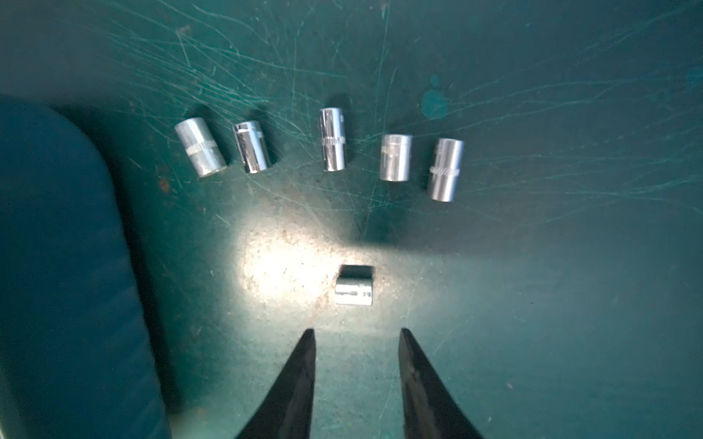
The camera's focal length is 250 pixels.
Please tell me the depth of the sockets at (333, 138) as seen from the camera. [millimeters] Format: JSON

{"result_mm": 107}

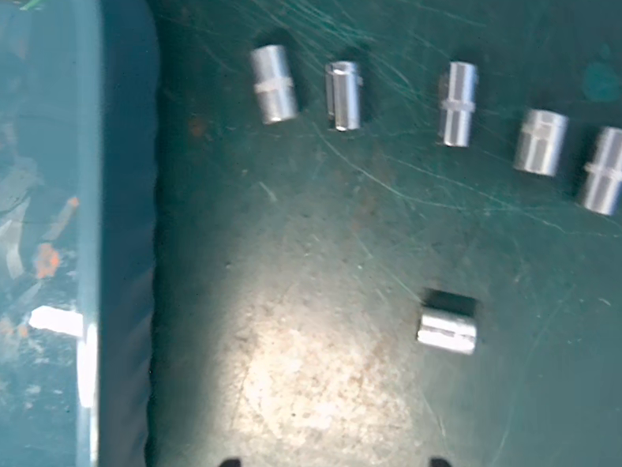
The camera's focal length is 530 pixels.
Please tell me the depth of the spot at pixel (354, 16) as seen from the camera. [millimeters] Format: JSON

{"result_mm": 180}

